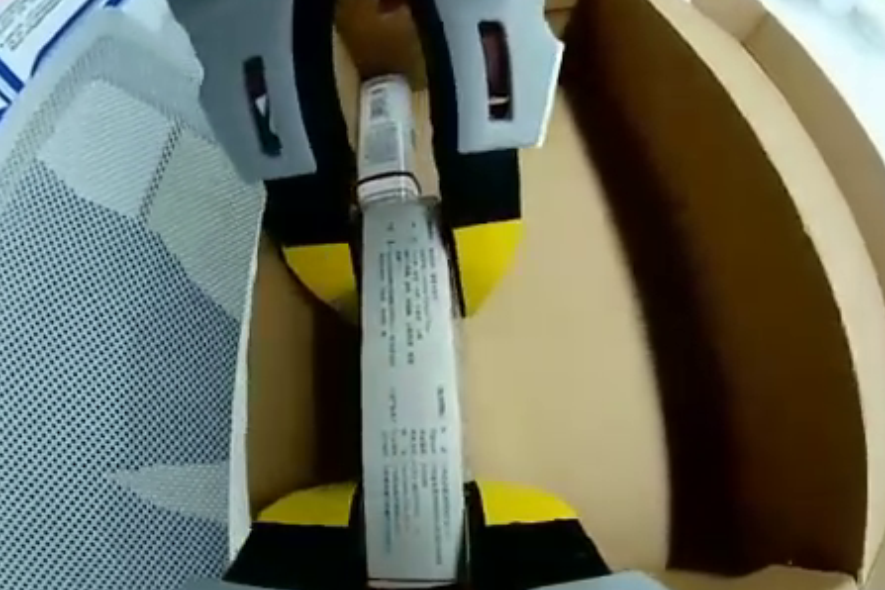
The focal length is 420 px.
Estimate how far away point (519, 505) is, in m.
0.087
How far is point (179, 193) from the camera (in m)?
0.229
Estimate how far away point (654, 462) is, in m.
0.137
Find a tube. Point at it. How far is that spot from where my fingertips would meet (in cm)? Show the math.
Where the fingertips would meet: pixel (448, 470), depth ≈ 12.8 cm
Tube: pixel (412, 406), depth ≈ 11.3 cm
Forward = object depth - fingertip depth = 11.3 - 12.8 = -1.5 cm
Right of the fingertips ≈ -1.1 cm
Down from the fingertips ≈ -2.6 cm
Total distance = sqrt(forward^2 + right^2 + down^2) = sqrt((-1.5)^2 + (-1.1)^2 + (-2.6)^2) = 3.2 cm
